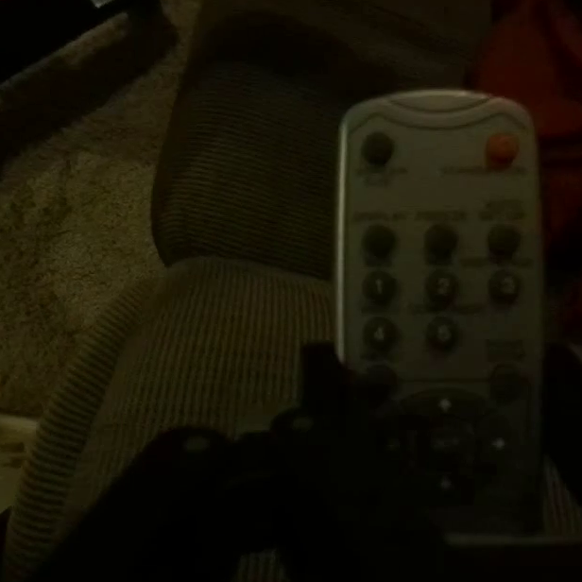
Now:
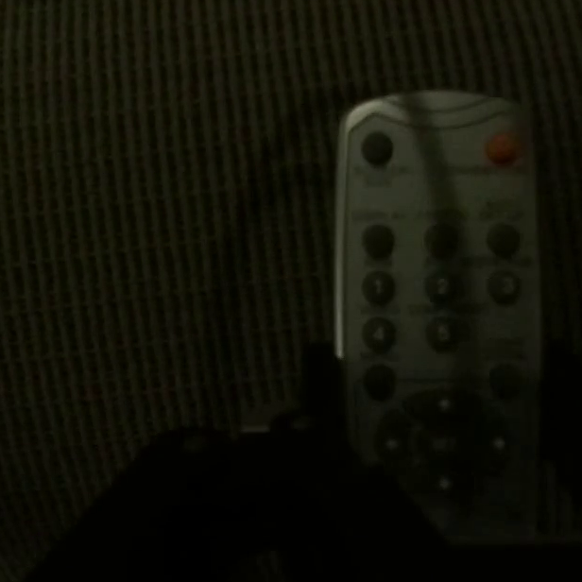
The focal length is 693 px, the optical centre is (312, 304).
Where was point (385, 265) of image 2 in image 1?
moved
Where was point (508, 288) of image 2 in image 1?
moved
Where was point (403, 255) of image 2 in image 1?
moved
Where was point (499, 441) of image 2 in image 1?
moved
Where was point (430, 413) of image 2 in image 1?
moved
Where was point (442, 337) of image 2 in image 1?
moved
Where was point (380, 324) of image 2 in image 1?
moved
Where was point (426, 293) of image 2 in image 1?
moved
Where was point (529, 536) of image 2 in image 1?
on the gripper
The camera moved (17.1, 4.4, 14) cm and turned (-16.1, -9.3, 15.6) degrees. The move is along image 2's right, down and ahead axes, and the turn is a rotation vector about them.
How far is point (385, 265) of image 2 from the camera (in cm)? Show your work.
Same point in image 1: it moved, so can't triangulate
Estimated depth ≈ 16.2 cm
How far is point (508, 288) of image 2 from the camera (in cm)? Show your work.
Same point in image 1: it moved, so can't triangulate
Estimated depth ≈ 15.9 cm
